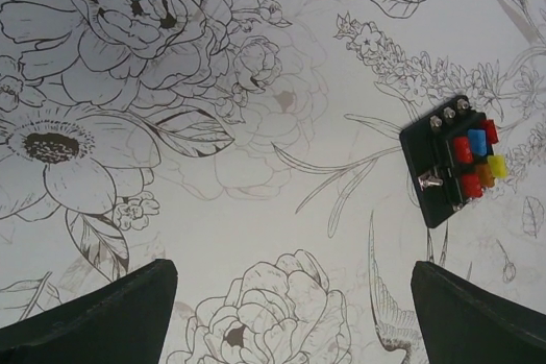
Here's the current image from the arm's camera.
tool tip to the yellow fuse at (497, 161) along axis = 15.1 cm.
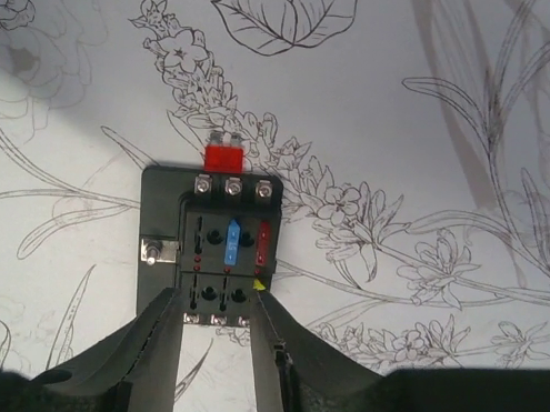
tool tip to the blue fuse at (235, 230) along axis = 5.1 cm.
